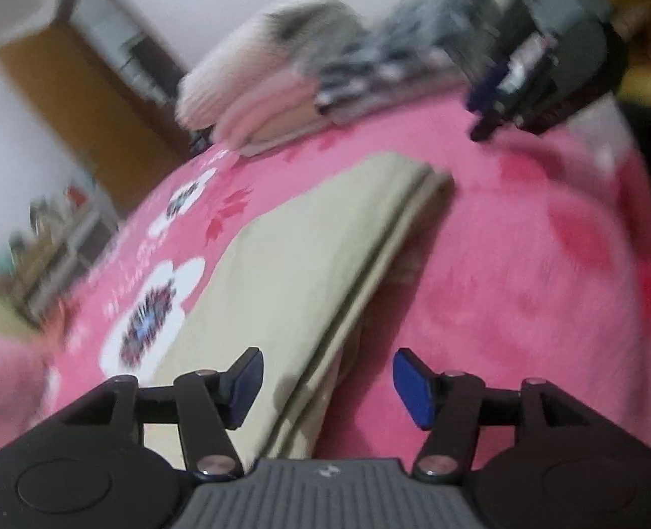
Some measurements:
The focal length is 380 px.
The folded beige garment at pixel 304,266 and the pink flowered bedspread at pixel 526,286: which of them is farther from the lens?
For the folded beige garment at pixel 304,266 versus the pink flowered bedspread at pixel 526,286, the deeper object is the folded beige garment.

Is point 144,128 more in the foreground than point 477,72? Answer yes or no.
no

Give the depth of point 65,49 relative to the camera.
From the lens, point 65,49 is about 75.2 inches away.

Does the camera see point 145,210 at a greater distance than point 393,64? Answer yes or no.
yes

